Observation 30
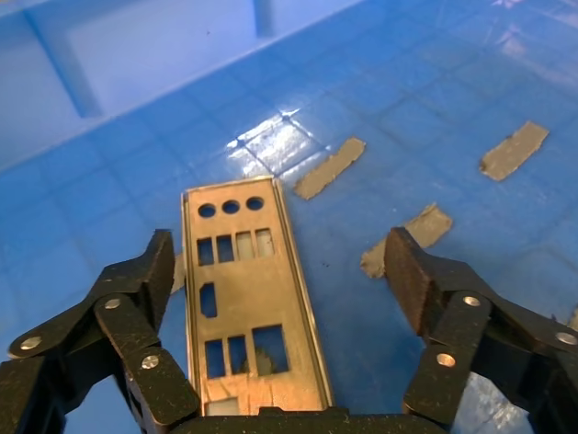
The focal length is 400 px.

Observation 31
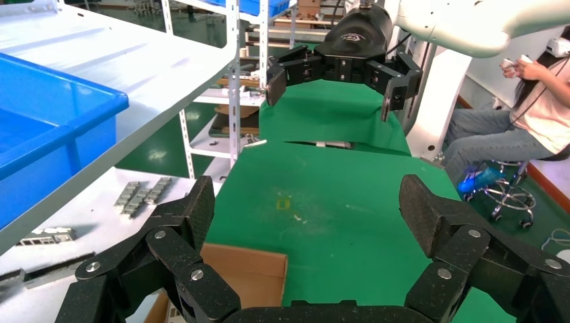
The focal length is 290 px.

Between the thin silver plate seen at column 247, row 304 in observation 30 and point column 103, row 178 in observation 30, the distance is 10.5cm.
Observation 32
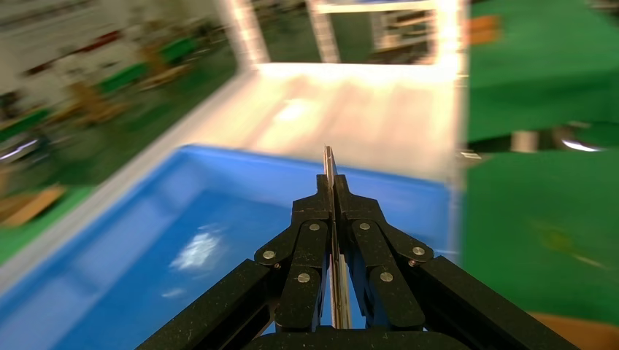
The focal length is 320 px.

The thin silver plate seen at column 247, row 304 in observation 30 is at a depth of 15.3cm.
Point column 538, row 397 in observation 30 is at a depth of 10.3cm.
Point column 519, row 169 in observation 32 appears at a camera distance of 74.9cm.
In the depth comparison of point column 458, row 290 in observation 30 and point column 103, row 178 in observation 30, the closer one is point column 458, row 290 in observation 30.
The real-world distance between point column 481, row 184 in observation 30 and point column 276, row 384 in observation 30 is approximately 12.9cm.
